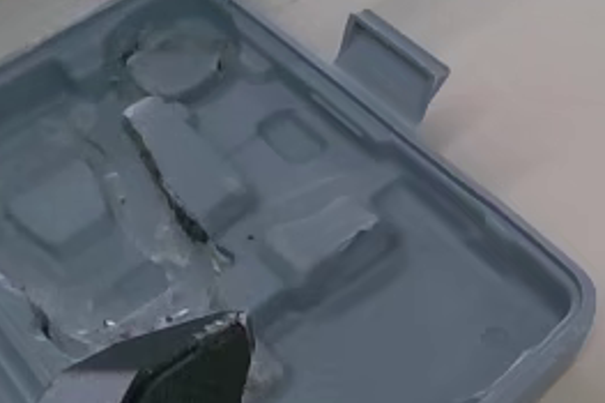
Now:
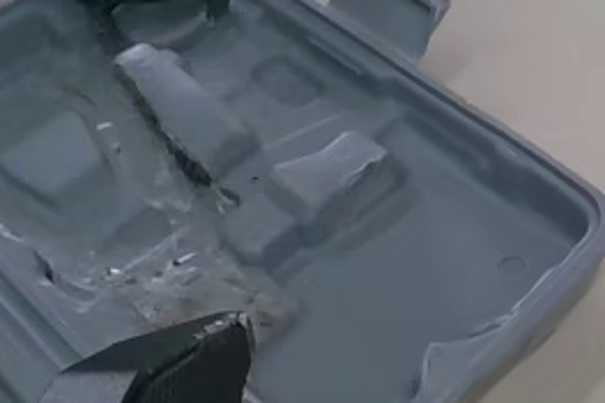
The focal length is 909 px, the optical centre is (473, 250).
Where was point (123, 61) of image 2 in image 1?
[131, 113]
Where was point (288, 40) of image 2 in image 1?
[294, 96]
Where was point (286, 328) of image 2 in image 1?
[270, 393]
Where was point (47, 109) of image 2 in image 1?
[57, 156]
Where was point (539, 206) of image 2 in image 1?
[525, 280]
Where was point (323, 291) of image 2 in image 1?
[308, 356]
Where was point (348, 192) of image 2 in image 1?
[338, 258]
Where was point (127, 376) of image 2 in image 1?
on the gripper
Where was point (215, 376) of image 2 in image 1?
on the gripper
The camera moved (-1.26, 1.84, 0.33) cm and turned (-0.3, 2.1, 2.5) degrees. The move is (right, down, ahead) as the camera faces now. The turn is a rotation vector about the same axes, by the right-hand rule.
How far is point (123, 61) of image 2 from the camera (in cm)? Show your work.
Match in image 1: (131, 113)
Lens distortion: small
Corrected for the turn = (131, 113) rotated by (0.3, -2.1, -2.5) degrees = (86, 122)
Parallax in y = 122 - 61 = 61 px
Pixels from centre = 122 - 250 = -128 px
Depth = (focal length × move down - pixels from centre × move ahead) / parallax = (909 × 1.84 - (-128) × 0.33) / 61 = (1672.56 - (-42.24)) / 61 = 1714.8 / 61 = 28.1 cm
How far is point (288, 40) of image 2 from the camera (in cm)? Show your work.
Match in image 1: (294, 96)
Lens distortion: small
Corrected for the turn = (294, 96) rotated by (0.3, -2.1, -2.5) degrees = (252, 99)
Parallax in y = 99 - 40 = 59 px
Pixels from centre = 99 - 250 = -151 px
Depth = (focal length × move down - pixels from centre × move ahead) / parallax = (909 × 1.84 - (-151) × 0.33) / 59 = (1672.56 - (-49.83)) / 59 = 1722.39 / 59 = 29.2 cm
